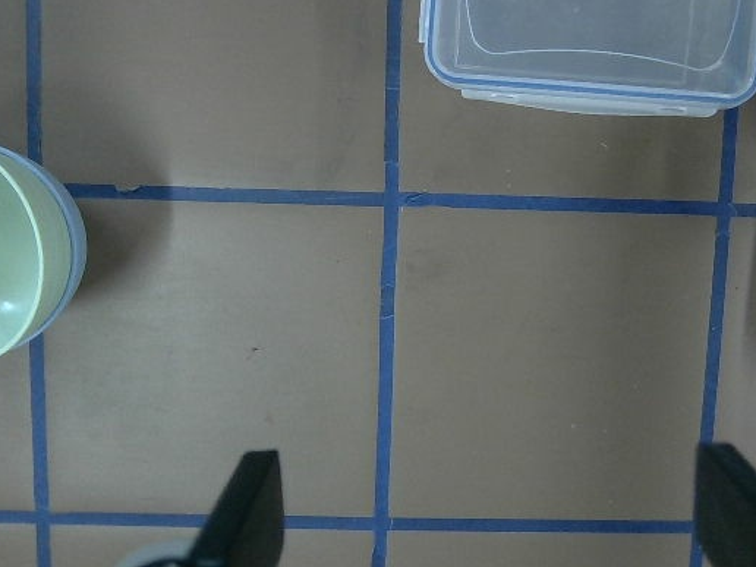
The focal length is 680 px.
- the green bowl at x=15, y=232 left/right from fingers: 295 mm left
